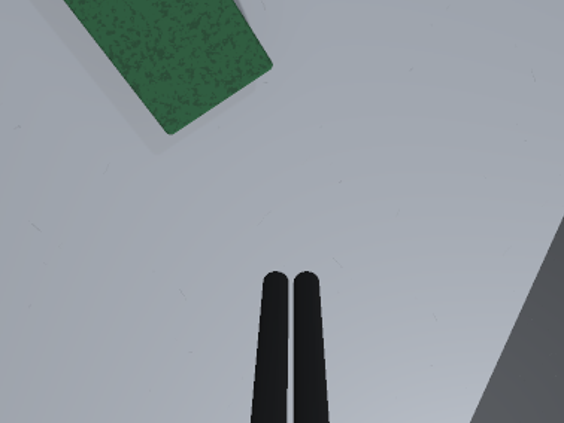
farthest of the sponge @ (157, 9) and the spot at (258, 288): The spot at (258, 288)
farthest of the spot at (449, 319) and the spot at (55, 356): The spot at (449, 319)
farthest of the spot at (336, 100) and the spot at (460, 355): The spot at (460, 355)
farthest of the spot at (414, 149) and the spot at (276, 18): The spot at (414, 149)
